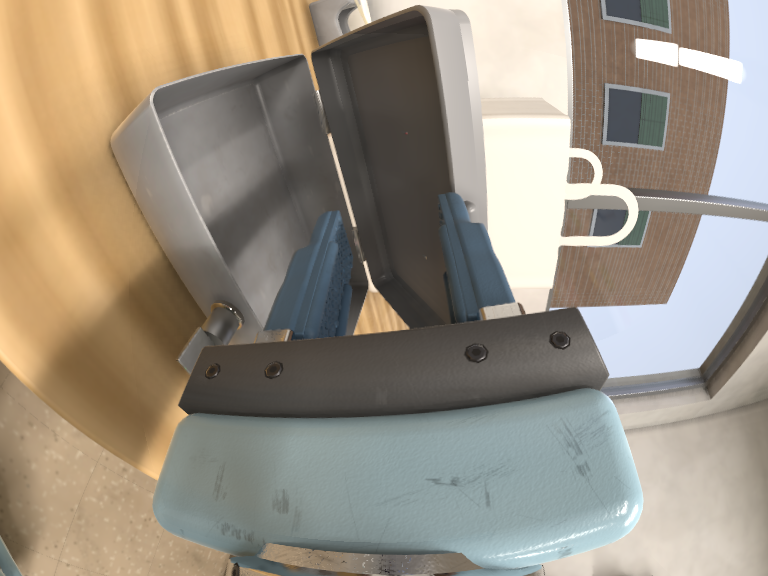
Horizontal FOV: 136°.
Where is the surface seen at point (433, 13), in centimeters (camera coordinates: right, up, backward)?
(1.9, 10.3, -9.0)

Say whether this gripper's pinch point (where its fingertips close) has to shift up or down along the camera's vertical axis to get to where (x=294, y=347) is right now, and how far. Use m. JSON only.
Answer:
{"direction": "down", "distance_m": 0.042}

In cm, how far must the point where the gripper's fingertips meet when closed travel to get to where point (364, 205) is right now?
16.7

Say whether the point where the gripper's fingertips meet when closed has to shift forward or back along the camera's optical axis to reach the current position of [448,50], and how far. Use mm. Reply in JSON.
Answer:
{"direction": "back", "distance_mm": 50}

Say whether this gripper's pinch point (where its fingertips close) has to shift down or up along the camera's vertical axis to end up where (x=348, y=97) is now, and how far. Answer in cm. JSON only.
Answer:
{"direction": "up", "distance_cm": 13.3}

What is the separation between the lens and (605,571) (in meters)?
0.75

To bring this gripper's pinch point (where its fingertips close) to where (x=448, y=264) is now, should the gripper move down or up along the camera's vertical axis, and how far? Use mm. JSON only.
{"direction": "down", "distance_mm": 21}

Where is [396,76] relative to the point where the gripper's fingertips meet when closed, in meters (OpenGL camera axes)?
(0.004, 0.103, -0.021)

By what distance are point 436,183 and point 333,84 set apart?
0.13 m

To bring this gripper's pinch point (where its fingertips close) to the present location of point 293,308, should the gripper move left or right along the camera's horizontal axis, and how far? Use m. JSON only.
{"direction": "left", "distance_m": 0.032}

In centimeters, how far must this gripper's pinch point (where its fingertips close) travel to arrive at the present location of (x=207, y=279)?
10.3

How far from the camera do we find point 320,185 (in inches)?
11.35

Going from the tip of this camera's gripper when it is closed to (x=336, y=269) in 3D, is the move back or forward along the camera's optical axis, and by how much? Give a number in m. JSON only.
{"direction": "back", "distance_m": 0.022}

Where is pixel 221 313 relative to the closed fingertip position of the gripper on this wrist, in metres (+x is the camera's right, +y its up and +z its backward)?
(-0.092, -0.042, -0.010)

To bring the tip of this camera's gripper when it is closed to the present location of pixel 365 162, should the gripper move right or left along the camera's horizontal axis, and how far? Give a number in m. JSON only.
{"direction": "left", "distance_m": 0.021}

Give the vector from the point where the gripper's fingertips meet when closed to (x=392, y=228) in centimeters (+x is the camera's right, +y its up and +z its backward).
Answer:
(0.4, 2.8, -15.3)

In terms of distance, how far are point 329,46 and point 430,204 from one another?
14.1 centimetres

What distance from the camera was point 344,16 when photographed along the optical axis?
1.099ft

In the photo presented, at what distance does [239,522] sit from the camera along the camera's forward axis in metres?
0.04

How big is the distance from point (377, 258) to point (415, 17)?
253mm
